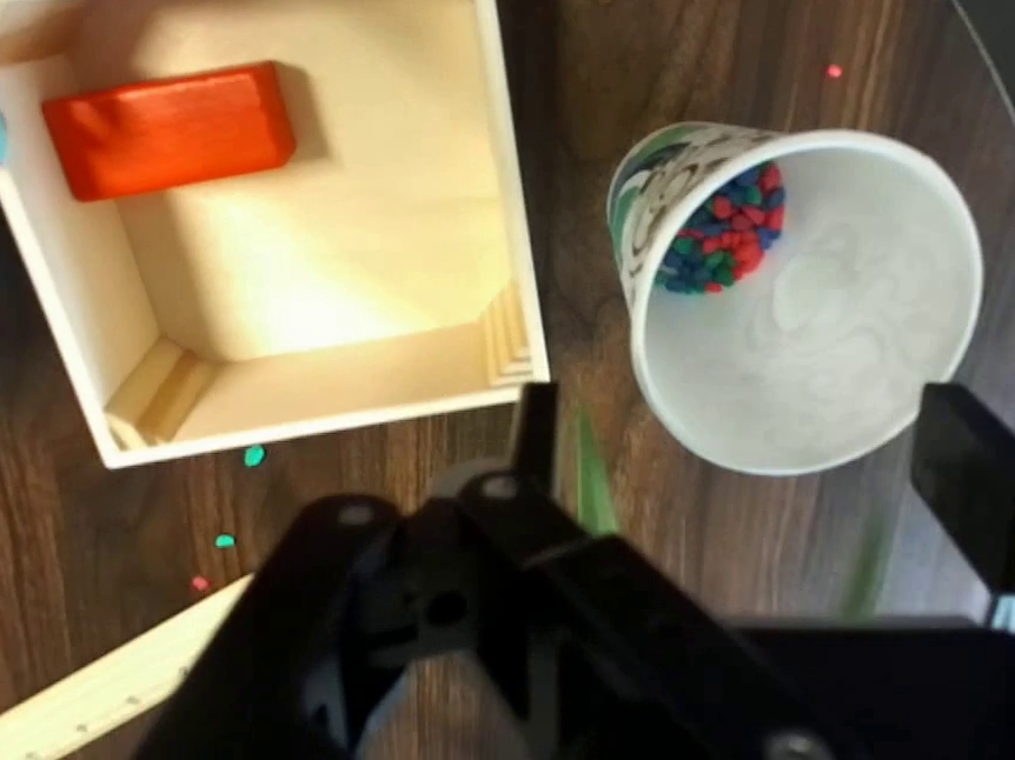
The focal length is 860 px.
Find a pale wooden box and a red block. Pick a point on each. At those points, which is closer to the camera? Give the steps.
Pale wooden box: at (312, 254), depth: about 29.9 cm
Red block: at (172, 132), depth: about 24.9 cm
Comparison: 24.9 < 29.9
Closer: red block
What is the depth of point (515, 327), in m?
0.28
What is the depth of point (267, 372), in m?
0.30
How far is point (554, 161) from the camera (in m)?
0.30
